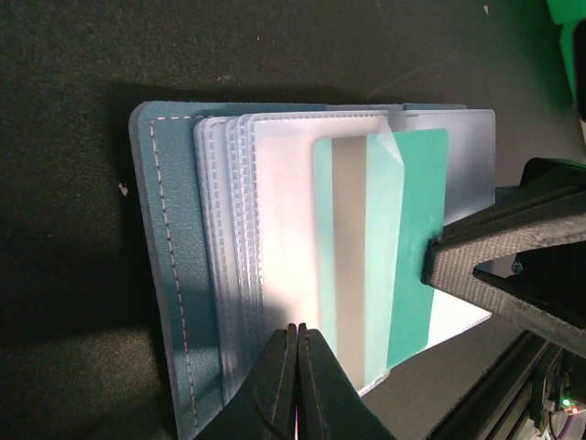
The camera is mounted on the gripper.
How far into the scene is the teal card located at column 419, row 215, counting from the camera? (in cm) Answer: From where the picture was taken, the teal card located at column 419, row 215 is about 12.1 cm away.
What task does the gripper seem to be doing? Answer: Handling a card in a card holder
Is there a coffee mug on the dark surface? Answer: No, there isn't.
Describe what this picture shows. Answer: A blue card holder with white stitching and clear plastic sleeves lies open on a dark surface, with green and white cards in it and black gripper fingers close by.
